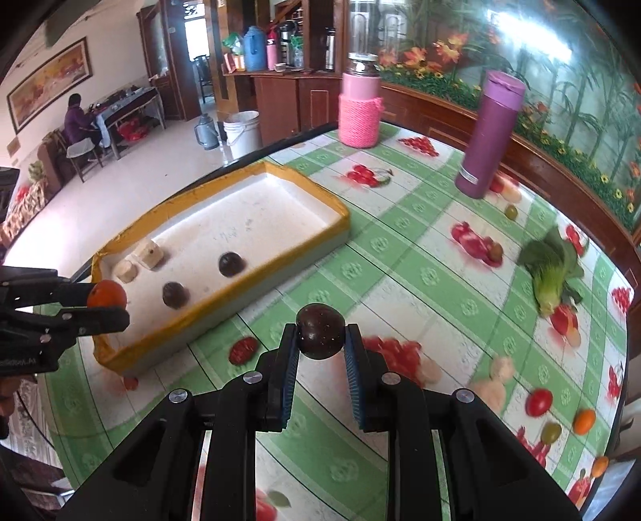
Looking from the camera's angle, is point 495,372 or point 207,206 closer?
point 495,372

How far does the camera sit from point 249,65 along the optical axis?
121.3 cm

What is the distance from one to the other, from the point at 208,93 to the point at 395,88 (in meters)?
4.071

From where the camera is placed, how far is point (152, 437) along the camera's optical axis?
47 mm

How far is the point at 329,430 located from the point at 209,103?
4.591 metres

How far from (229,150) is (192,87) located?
6.368ft

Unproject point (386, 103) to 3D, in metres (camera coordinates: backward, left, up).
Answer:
(-1.019, -0.345, 0.835)

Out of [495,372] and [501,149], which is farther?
[501,149]

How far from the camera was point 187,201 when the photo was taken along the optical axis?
30.0cm

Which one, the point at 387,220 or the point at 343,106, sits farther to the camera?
the point at 343,106

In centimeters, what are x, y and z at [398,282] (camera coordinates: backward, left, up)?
(-24.8, -8.4, -1.5)

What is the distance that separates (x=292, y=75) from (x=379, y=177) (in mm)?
1234

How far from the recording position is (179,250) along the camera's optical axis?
0.907 feet

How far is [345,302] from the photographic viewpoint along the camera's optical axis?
23.5cm

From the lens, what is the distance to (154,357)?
0.586 feet

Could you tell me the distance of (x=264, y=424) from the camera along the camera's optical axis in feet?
0.215

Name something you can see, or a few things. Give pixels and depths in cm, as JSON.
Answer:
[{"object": "mandarin", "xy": [106, 293], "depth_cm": 12.0}, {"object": "dark round plum", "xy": [321, 336], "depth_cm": 11.1}, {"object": "tray", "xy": [341, 217], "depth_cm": 24.0}, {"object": "pink flask", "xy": [359, 108], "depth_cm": 35.7}, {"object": "purple bottle", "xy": [487, 140], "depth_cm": 26.7}]

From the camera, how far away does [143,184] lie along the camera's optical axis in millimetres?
1765
